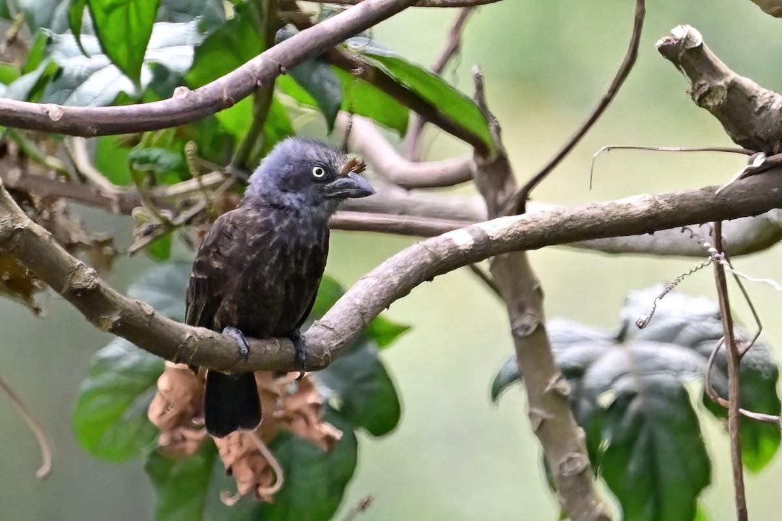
[INFO] the bird seen at 267,264 distance to camera: 579 millimetres.
[INFO] depth to the thin twig seen at 657,149: 528 millimetres.
[INFO] the surface at 1,267 distance from viewpoint: 564 millimetres.
[INFO] depth of the surface at 174,58: 604 millimetres.
